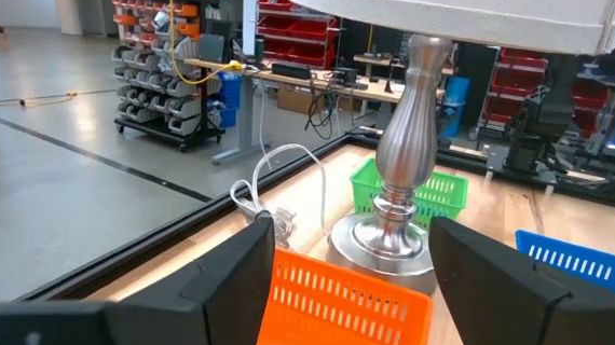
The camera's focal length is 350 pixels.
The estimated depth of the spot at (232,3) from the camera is 2495 mm.
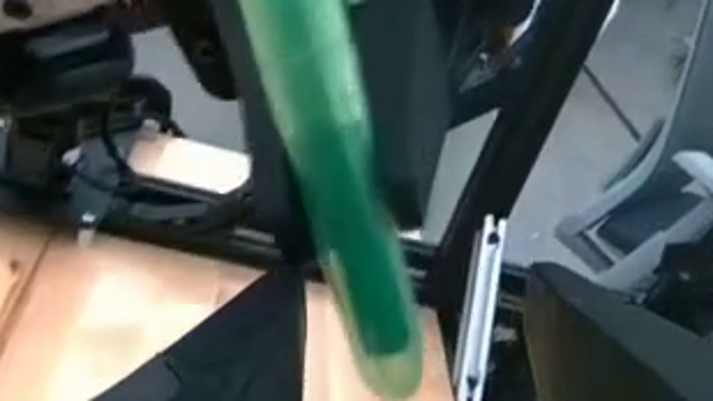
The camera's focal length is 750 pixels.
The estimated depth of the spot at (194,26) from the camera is 149 mm.
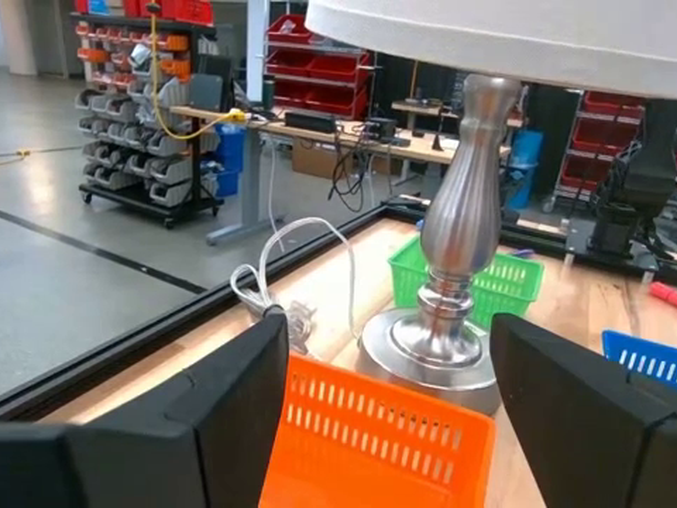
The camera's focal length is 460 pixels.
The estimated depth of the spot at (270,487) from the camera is 282 mm.
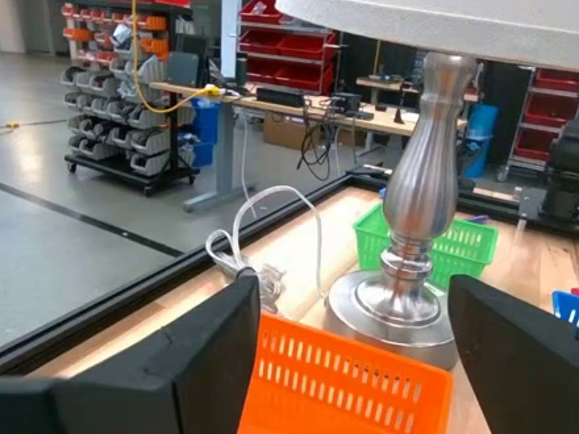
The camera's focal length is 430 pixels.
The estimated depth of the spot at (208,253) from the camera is 470 mm.
